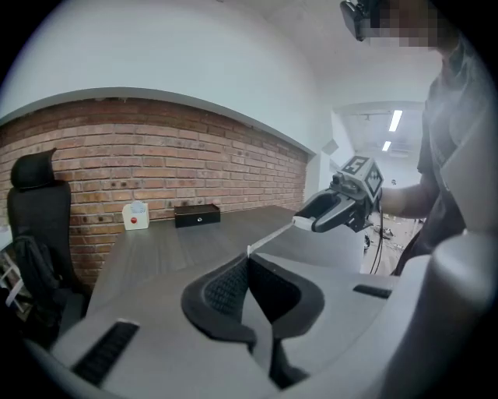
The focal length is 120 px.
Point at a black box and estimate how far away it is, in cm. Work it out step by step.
Pixel: (196, 215)
Opposite edges: (174, 217), (219, 213)
Span in the image = sqrt((219 - 174)^2 + (217 - 213)^2) = 45 px
Real span: about 24.0 cm
Distance from the camera = focal length * real span / span in the image = 120 * 24.0 / 45 = 64.0 cm
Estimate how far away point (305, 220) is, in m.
0.23
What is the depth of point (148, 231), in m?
0.44
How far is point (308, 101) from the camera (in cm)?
111.6
